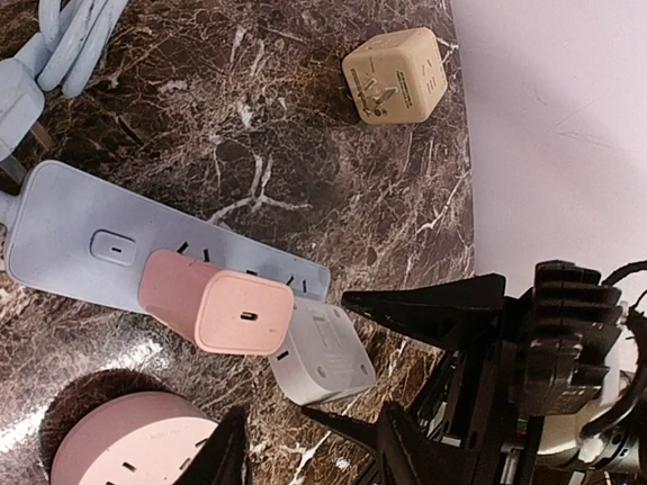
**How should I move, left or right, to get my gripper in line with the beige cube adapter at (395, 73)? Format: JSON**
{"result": "right"}

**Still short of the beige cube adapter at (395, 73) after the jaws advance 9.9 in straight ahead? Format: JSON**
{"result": false}

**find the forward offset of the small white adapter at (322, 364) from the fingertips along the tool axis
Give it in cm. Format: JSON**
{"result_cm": 6}

